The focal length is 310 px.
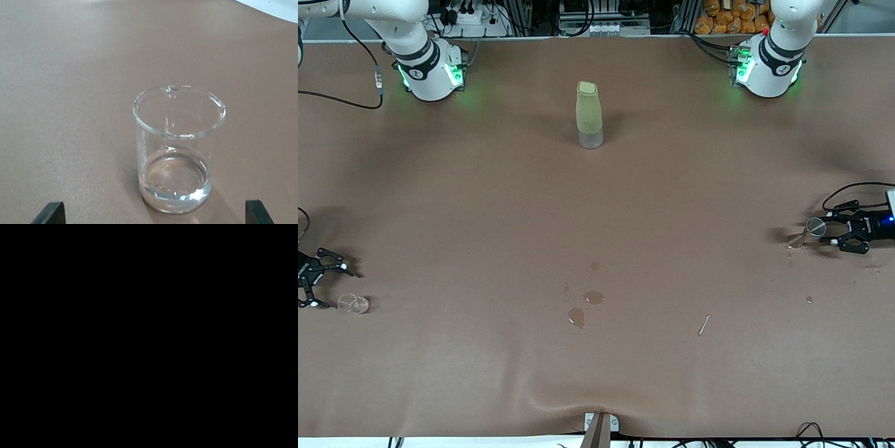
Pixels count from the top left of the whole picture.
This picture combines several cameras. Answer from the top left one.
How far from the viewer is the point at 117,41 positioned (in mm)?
372

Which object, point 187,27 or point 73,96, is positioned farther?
point 187,27

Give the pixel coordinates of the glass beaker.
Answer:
[178,147]

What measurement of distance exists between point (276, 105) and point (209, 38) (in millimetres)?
156

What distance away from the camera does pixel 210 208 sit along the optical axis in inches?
6.88

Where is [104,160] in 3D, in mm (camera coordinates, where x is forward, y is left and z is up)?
(208, 29, -32)

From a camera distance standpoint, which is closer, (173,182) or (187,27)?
(173,182)

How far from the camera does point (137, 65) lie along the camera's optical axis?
0.321 m

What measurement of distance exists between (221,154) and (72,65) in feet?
0.612

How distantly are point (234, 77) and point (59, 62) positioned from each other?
0.182 m

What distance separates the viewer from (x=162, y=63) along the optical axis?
32.4 cm

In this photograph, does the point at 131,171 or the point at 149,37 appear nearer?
the point at 131,171

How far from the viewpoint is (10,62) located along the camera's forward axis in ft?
1.071

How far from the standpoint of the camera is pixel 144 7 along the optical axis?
1.585 ft

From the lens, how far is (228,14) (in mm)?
461

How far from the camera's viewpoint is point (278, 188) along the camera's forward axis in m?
0.185

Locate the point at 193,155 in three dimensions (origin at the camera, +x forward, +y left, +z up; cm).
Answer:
(19.5, -2.9, -2.8)

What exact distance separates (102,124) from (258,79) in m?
0.161
